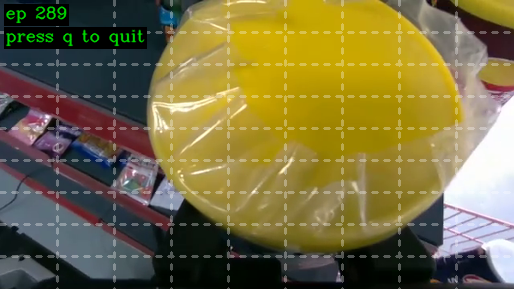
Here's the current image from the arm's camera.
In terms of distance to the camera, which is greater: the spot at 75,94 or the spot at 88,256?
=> spot at 88,256
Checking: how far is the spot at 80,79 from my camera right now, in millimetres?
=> 386
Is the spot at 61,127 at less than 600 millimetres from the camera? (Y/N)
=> N.
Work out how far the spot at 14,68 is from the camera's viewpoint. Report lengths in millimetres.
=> 402
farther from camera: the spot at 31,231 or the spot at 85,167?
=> spot at 31,231
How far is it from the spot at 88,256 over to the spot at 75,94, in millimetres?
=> 963
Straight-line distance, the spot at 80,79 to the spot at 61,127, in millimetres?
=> 582
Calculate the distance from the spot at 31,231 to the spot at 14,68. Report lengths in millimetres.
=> 1047
